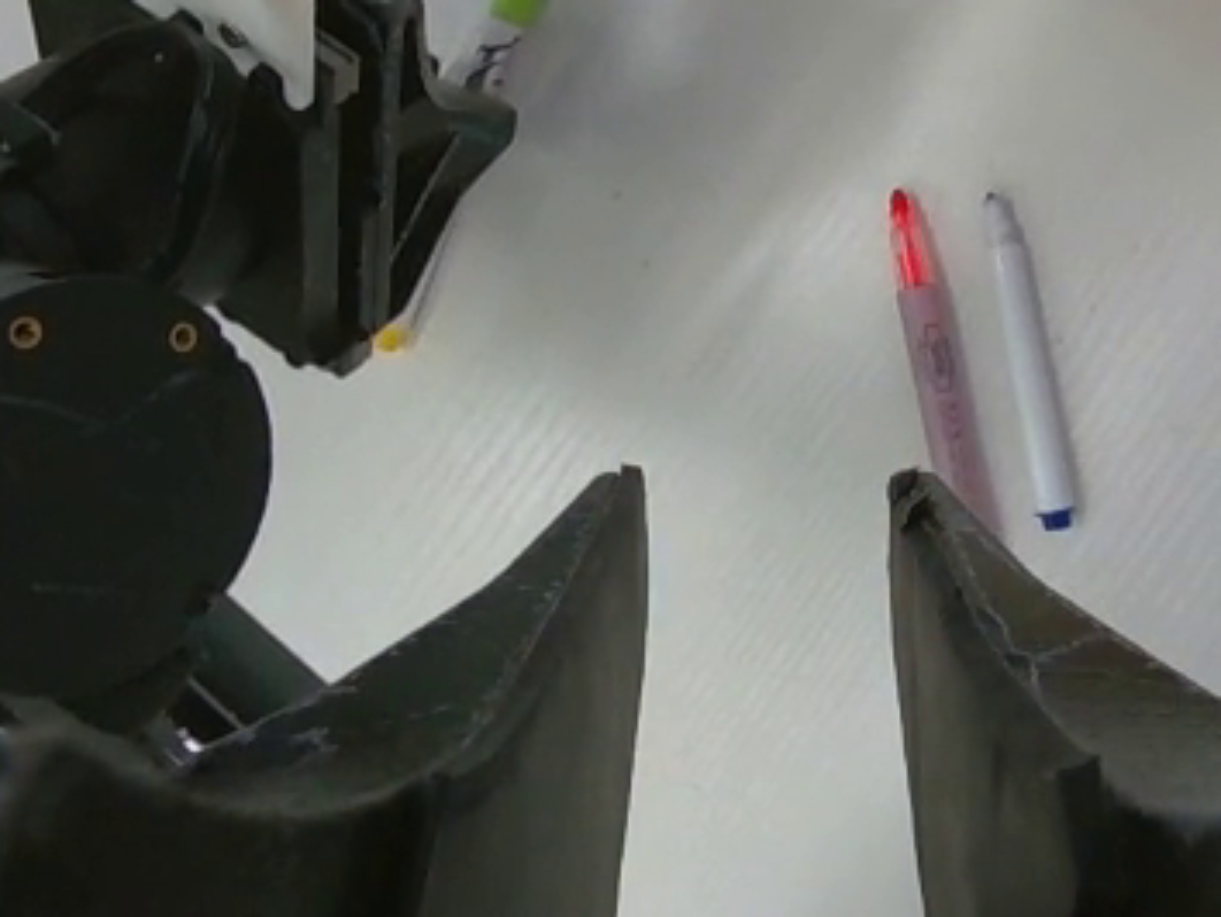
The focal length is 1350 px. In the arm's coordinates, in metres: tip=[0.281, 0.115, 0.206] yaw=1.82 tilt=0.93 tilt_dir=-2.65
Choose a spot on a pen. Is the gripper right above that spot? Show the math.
Pen: at (1008, 249)
Going straight down, the gripper lands at: (1007, 412)
Gap right in the image ~ 0.000 m
Gap up in the image ~ 0.040 m
Image right, in the arm's axes = (cos(yaw), sin(yaw)) = (cos(1.82), sin(1.82)) = (-0.247, 0.969)
Image up, in the arm's axes = (-sin(yaw), cos(yaw)) = (-0.969, -0.247)
Move = gap right * image right + gap up * image up = 0.000 * (-0.247, 0.969) + 0.040 * (-0.969, -0.247) = (-0.039, -0.010) m
Goal = tip + move = (0.281, 0.115) + (-0.039, -0.010) = (0.242, 0.105) m
Length of the move = sqrt((-0.039)**2 + (-0.010)**2) = 0.040 m
Lined up (within 0.02 m)? 0.040 >= 0.02, so no
